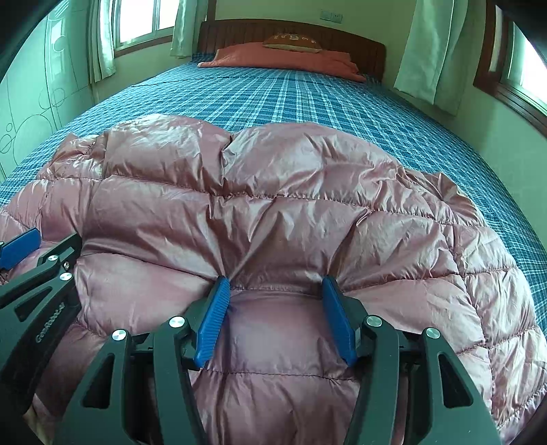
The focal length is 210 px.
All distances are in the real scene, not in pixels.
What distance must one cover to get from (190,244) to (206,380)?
0.075 metres

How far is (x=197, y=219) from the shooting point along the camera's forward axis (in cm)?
11.8

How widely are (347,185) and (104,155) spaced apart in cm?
19.0

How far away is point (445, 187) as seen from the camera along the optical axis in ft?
0.597

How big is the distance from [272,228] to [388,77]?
69.70 inches

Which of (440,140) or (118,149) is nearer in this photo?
(118,149)

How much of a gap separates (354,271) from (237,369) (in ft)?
0.278

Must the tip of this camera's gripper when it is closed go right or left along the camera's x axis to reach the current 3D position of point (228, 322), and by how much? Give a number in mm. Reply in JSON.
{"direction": "left", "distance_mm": 26}

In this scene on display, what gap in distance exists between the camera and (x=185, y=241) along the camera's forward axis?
0.375ft

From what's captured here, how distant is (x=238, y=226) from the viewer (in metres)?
0.122

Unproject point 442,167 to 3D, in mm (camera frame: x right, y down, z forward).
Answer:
(312, -120, 296)

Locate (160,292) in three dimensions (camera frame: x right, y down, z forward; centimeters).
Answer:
(-6.1, 3.2, 9.5)

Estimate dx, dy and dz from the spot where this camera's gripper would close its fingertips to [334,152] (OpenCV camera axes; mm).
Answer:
(42, -96, 20)

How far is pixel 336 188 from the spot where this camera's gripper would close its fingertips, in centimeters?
7.7

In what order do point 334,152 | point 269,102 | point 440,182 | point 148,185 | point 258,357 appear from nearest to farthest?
point 258,357 → point 148,185 → point 334,152 → point 440,182 → point 269,102

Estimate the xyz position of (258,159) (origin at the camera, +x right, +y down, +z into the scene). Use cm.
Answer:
(-1.3, -4.9, 13.7)

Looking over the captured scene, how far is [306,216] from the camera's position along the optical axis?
0.127 metres

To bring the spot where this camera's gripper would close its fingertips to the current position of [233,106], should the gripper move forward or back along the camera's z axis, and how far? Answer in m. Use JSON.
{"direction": "forward", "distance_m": 0.220}

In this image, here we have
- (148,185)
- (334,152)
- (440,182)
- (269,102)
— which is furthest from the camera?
(269,102)

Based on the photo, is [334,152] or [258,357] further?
[334,152]

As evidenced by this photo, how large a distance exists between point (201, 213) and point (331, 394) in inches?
4.80

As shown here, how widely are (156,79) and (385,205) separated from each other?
1106 millimetres

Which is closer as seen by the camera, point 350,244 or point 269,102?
point 350,244

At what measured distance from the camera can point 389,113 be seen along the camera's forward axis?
18.76 inches

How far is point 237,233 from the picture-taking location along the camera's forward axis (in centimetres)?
12.1

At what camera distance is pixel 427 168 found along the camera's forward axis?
0.889ft

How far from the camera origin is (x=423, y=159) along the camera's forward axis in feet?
0.982
